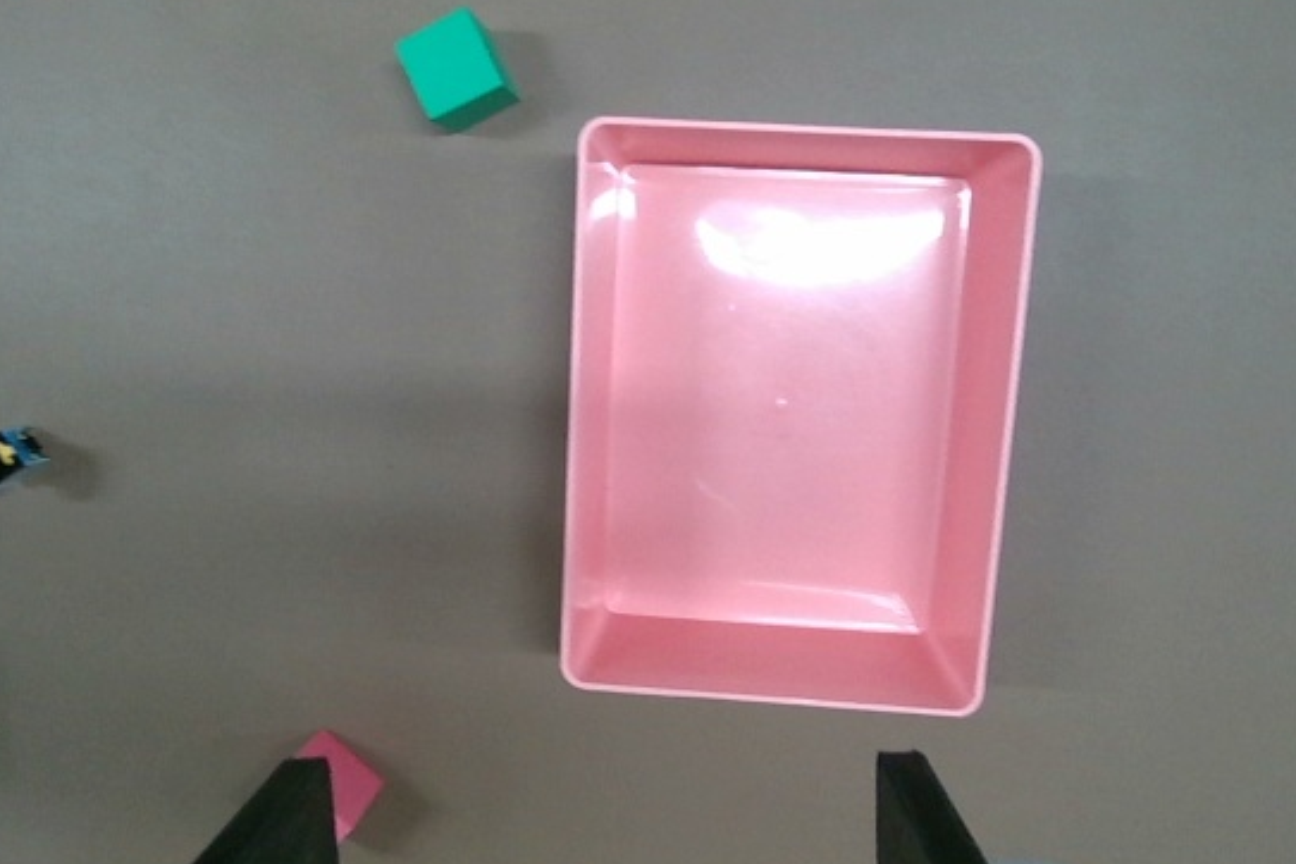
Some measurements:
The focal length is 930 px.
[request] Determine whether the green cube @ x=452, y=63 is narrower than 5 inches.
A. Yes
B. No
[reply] A
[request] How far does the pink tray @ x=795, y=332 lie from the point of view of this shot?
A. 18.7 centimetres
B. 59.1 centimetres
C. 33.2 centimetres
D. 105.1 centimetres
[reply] B
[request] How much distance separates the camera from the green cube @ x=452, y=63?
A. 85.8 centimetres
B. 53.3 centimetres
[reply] B
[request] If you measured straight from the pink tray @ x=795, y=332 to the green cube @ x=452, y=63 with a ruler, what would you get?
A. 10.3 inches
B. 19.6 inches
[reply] A
